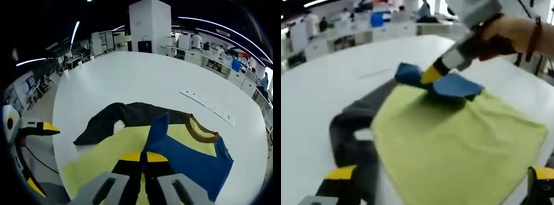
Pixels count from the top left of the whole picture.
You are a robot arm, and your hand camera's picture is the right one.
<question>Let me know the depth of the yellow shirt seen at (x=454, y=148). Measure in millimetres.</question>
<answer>The yellow shirt seen at (x=454, y=148) sits about 245mm away.</answer>
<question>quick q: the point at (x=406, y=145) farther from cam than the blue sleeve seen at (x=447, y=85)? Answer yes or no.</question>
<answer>No</answer>
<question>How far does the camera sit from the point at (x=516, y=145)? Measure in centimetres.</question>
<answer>Around 23.2cm.</answer>
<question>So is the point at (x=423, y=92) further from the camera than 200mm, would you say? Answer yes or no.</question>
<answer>Yes</answer>
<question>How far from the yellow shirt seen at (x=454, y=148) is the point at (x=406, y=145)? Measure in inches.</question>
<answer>About 3.4in.</answer>
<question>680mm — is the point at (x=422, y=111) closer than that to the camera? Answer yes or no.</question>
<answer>Yes</answer>
